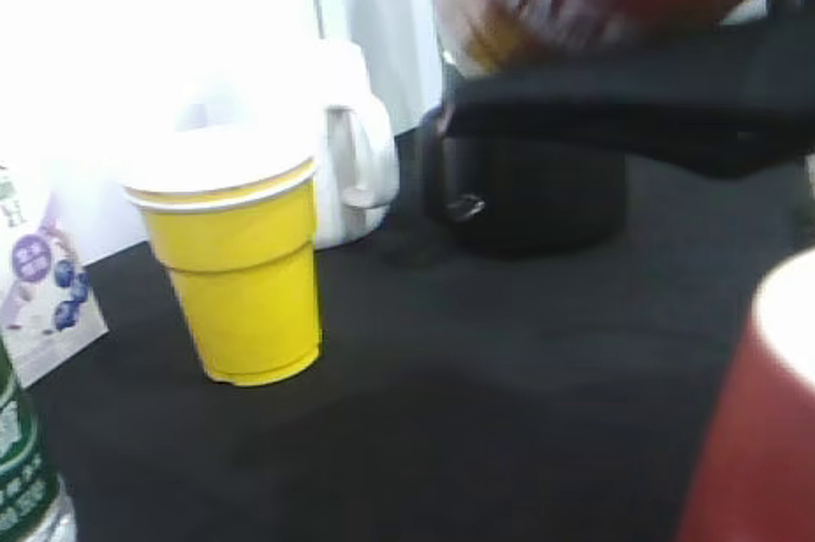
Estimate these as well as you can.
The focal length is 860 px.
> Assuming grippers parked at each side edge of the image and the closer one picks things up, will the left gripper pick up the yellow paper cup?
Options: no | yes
yes
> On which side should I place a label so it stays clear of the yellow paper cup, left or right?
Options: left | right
right
